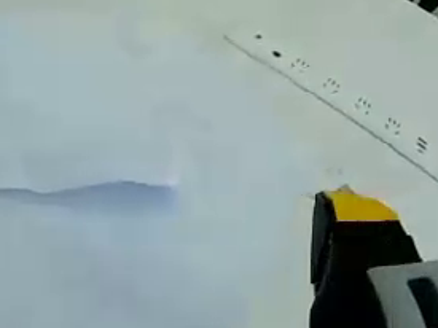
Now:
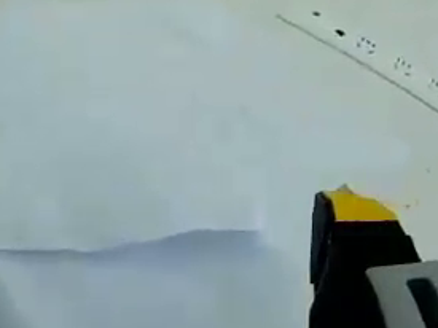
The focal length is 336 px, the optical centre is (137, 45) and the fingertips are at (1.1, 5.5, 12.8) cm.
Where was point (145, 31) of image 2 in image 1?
[112, 40]
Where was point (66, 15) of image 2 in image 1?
[47, 21]
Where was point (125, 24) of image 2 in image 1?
[95, 33]
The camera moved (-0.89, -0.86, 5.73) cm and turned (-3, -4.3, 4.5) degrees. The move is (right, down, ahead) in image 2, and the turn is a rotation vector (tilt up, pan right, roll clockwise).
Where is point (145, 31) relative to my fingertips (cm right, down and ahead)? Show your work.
In image 1: (112, 40)
Lens distortion: small
With the camera's turn undone = (112, 40) rotated by (3, 4.3, -4.5) degrees = (136, 23)
Disparity in x = 136 - 145 = -9 px, too small to triangulate
Depth ≈ 27.7 cm
Right of the camera = (x - centre x) × depth / focal length = (145 - 137) × 27.7 / 336 = 0.7 cm
Down from the camera = (y - centre y) × depth / focal length = (31 - 45) × 27.7 / 336 = -1.2 cm
Offset = (right, down, depth) - fingertips = (0.7, -1.2, 27.7) - (1.1, 5.5, 12.8) = (-0.4, -6.7, 14.9) cm
Would closing now pinch that exact spot? no
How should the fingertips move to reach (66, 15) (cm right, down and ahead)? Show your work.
In image 1: (47, 21)
Lens distortion: small
With the camera's turn undone = (47, 21) rotated by (3, 4.3, -4.5) degrees = (71, 10)
Disparity in x = 71 - 66 = 5 px, too small to triangulate
Depth ≈ 29.8 cm
Right of the camera ≈ -6.5 cm
Down from the camera ≈ -2.8 cm
Offset = (right, down, depth) - fingertips = (-6.5, -2.8, 29.8) - (1.1, 5.5, 12.8) = (-7.6, -8.3, 17.0) cm
Would closing now pinch that exact spot? no
